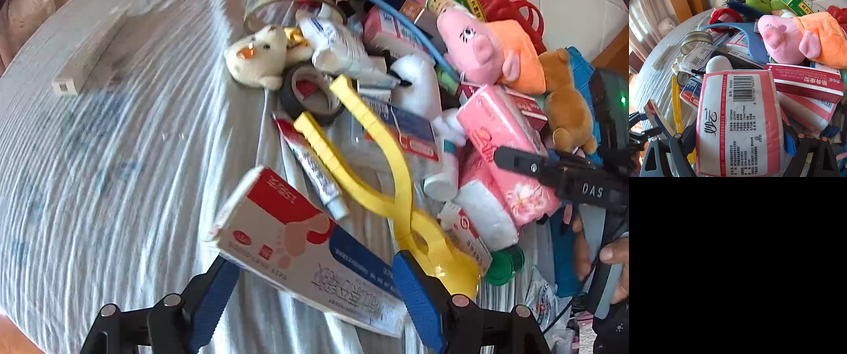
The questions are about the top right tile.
Prompt: Where along the depth axis is the red medicine box seen at (805, 80), counting from the camera?
Response: 109 millimetres

Prompt: How far into the scene is the pink pig plush seen at (799, 39), counting from the camera?
Response: 107 millimetres

Prompt: What's the z-distance of point (764, 57) from the camera?
Response: 174 millimetres

Prompt: does point (685, 65) sit further than 80 millimetres away from the lens
Reply YES or NO.
Response: YES

Prompt: Which of point (683, 85) and point (792, 52) is at the greater distance from the camera?
Response: point (683, 85)

Prompt: how far past point (695, 129) is point (814, 64), depth-wise
Response: 43 millimetres

Prompt: Estimate the distance from the camera to point (706, 134).
Response: 75 millimetres

